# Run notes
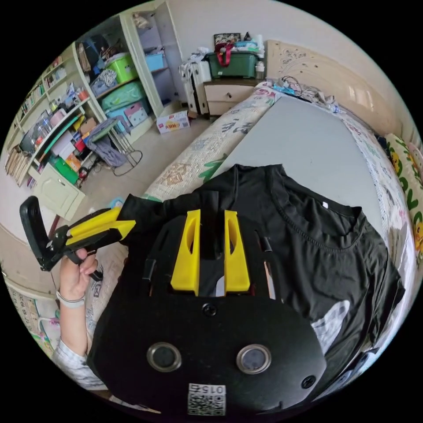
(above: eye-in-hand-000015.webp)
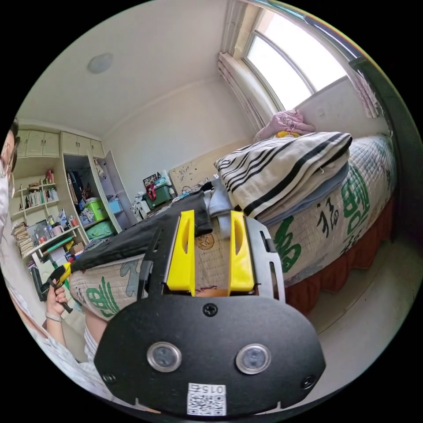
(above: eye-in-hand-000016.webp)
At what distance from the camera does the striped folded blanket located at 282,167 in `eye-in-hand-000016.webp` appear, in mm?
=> 197
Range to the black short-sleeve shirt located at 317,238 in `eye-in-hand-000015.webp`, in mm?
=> 168
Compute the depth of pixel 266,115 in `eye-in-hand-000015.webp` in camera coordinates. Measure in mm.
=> 394
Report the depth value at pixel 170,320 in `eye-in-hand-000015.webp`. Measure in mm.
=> 40
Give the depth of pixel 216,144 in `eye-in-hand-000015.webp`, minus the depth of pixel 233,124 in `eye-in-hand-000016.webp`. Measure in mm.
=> -2058
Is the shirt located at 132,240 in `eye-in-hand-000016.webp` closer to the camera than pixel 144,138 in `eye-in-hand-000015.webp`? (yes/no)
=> Yes.
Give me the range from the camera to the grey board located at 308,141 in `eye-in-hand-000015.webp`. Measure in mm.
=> 297
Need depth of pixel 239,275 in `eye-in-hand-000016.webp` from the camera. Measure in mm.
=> 64
